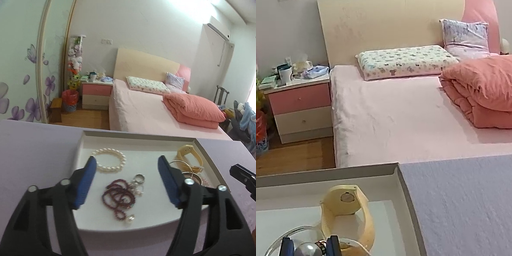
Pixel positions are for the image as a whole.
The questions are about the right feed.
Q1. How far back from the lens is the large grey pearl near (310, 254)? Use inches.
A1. ~4.4 in

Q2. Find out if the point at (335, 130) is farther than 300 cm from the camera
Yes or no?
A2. no

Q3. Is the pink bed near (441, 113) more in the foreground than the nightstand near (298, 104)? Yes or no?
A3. yes

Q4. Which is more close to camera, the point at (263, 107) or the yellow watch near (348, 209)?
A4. the yellow watch near (348, 209)

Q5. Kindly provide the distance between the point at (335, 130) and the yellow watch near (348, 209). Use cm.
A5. ~98.9 cm

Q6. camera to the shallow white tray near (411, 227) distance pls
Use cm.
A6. ~23.8 cm

